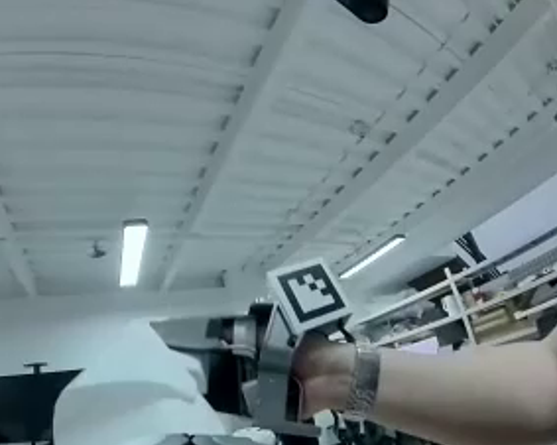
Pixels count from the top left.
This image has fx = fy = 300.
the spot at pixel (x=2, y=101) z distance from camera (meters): 1.40
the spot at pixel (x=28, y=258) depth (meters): 2.41
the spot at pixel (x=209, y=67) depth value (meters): 2.02
